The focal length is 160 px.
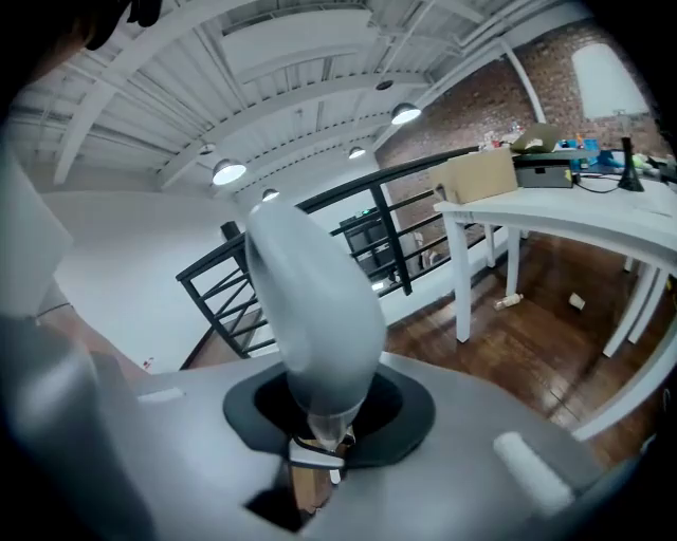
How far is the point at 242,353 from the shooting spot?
1.111 metres

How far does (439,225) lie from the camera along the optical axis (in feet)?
13.844

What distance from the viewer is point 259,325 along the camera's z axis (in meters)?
1.058

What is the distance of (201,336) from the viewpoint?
1.964 m

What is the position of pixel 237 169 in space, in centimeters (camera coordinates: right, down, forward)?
(-139.7, -139.4, 188.3)

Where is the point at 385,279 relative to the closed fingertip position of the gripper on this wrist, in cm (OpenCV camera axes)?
(213.5, 49.6, 642.2)

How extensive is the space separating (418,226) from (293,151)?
418.1 cm

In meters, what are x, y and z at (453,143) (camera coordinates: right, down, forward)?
(2.565, -2.678, 2.474)

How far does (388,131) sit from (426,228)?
11.041ft

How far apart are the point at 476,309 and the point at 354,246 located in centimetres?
594.9

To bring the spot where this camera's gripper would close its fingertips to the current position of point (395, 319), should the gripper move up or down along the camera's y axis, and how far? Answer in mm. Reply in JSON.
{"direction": "down", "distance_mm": 339}

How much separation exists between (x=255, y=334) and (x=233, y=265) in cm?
291.1

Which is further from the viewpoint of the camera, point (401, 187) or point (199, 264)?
point (401, 187)

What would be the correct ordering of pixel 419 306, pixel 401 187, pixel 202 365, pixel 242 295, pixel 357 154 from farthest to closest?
pixel 401 187, pixel 357 154, pixel 242 295, pixel 202 365, pixel 419 306

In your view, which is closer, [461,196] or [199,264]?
[461,196]

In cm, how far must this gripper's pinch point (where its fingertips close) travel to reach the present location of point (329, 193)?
85.8

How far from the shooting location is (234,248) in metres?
0.872

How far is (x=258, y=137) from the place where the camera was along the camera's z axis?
2.695 m

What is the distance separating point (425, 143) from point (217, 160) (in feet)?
16.390

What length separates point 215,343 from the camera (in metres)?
1.855

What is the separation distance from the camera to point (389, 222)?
95.6 cm

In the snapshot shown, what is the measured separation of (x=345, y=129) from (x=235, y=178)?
3400mm

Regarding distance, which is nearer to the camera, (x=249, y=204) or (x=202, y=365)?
(x=202, y=365)

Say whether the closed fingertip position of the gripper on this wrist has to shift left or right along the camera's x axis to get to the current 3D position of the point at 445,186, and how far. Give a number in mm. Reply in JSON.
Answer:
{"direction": "right", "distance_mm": 379}

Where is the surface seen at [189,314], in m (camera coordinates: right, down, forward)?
(-2.242, 0.744, 1.918)

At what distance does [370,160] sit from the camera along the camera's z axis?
18.227 feet

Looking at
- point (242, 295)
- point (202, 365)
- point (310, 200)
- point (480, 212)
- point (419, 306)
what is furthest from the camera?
point (242, 295)
